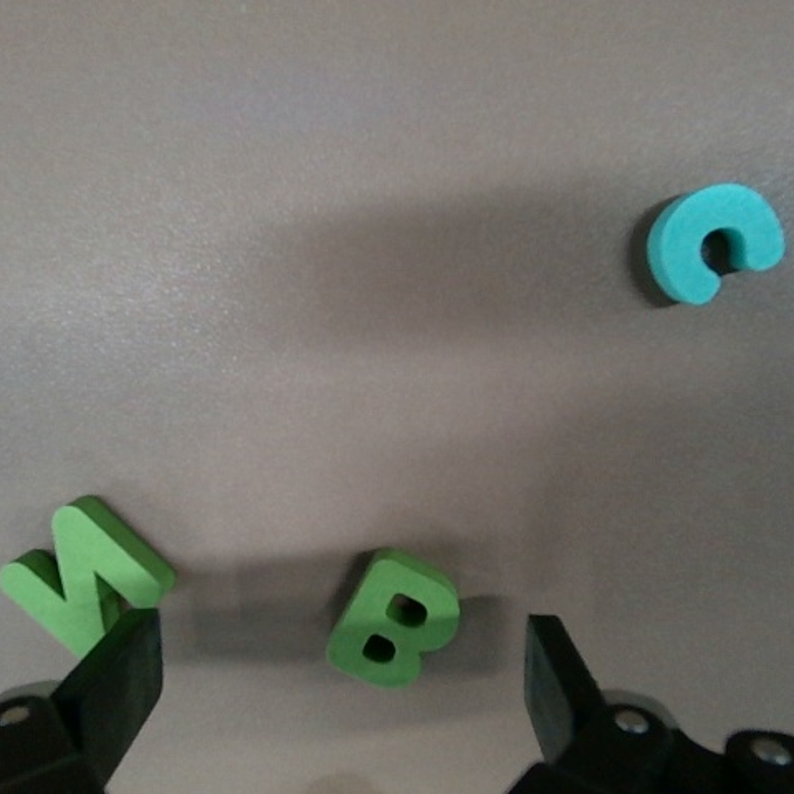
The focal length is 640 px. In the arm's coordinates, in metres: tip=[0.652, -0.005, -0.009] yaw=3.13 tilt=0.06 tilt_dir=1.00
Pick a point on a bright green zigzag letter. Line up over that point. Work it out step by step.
Bright green zigzag letter: at (105, 563)
Spot straight below the gripper: (343, 646)
Offset right in the image ≈ -0.054 m
Offset up in the image ≈ 0.028 m
Image right, in the arm's axes = (cos(yaw), sin(yaw)) = (cos(3.13), sin(3.13)) = (-1.000, 0.012)
Image up, in the arm's axes = (-sin(yaw), cos(yaw)) = (-0.012, -1.000)
Move = offset right * image right + offset up * image up = -0.054 * (-1.000, 0.012) + 0.028 * (-0.012, -1.000) = (0.054, -0.029) m
Target = tip + move = (0.652, -0.005) + (0.054, -0.029) = (0.706, -0.034) m
Distance to move = sqrt(0.054^2 + (-0.029)^2) = 0.061 m
Already lined up (within 0.02 m)? 0.061 >= 0.02, so no
